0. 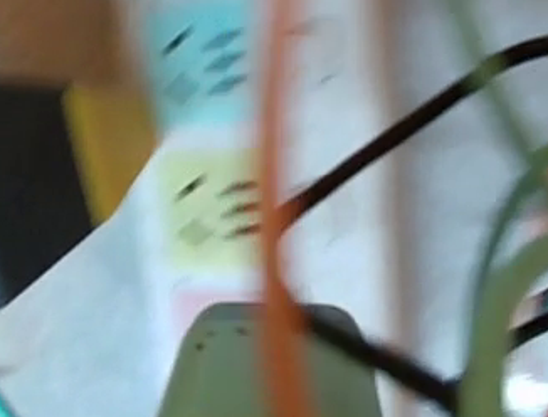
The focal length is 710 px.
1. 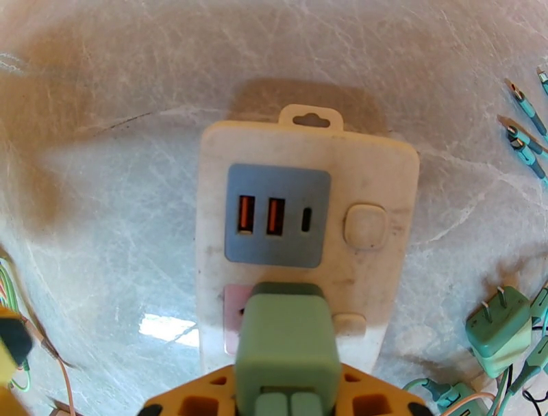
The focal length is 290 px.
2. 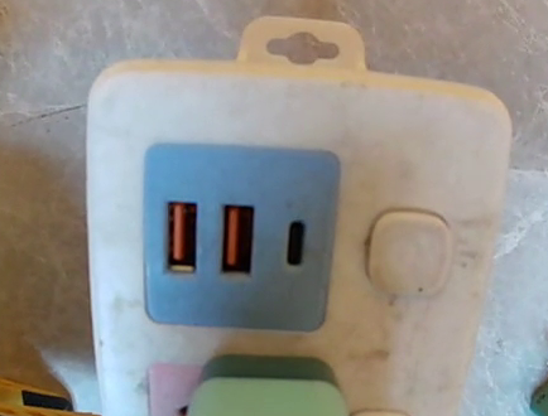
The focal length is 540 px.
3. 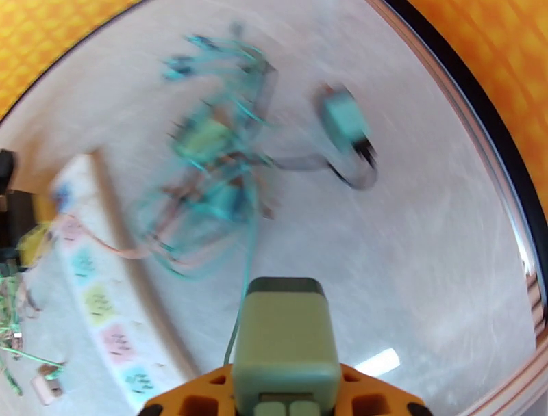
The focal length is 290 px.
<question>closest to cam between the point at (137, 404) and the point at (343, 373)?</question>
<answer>The point at (343, 373)</answer>
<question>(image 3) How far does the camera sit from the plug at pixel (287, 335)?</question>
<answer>About 0.073 meters</answer>
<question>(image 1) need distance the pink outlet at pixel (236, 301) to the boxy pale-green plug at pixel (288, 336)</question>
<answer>About 0.036 meters</answer>
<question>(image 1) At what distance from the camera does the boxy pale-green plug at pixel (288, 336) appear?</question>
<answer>About 0.071 meters</answer>
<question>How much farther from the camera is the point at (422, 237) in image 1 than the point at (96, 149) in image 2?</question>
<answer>0.036 meters</answer>
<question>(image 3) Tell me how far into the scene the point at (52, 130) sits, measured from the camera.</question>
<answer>About 0.290 meters</answer>
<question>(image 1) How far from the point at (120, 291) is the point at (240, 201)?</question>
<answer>About 0.099 meters</answer>
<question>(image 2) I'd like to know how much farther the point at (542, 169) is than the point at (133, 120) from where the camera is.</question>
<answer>About 0.096 meters</answer>
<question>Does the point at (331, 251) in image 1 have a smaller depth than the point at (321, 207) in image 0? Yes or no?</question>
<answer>Yes</answer>
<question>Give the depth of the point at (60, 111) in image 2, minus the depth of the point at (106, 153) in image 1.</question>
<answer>0.063 meters</answer>
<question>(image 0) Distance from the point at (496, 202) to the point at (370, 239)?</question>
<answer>About 0.044 meters</answer>
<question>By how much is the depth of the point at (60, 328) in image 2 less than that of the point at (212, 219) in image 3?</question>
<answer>0.067 meters</answer>
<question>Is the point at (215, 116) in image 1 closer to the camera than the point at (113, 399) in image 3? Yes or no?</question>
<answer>Yes</answer>
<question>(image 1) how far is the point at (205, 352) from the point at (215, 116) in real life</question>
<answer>About 0.101 meters</answer>
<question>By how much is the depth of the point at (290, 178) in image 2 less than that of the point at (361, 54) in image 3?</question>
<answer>0.177 meters</answer>
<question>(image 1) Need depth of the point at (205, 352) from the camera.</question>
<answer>About 0.110 meters</answer>
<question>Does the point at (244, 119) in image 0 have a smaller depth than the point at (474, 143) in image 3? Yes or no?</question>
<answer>Yes</answer>
